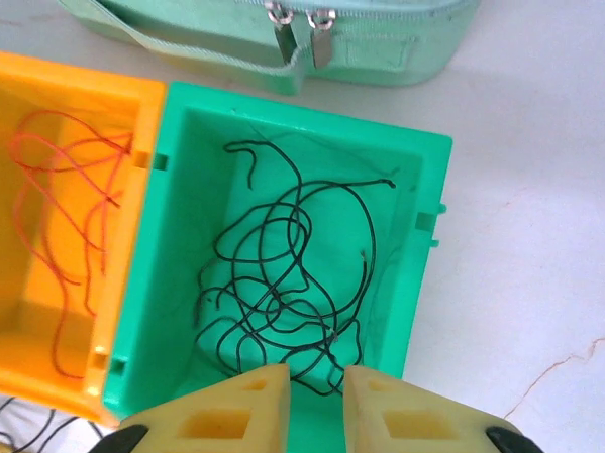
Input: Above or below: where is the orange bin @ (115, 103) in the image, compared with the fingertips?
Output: Above.
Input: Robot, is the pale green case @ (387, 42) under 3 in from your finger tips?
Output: No.
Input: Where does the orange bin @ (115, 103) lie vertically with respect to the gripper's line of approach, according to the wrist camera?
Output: Up: 1.9 in.
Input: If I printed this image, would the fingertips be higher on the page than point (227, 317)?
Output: No.
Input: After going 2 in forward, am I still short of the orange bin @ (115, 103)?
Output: Yes.
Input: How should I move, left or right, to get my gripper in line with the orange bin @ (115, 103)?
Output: Left.
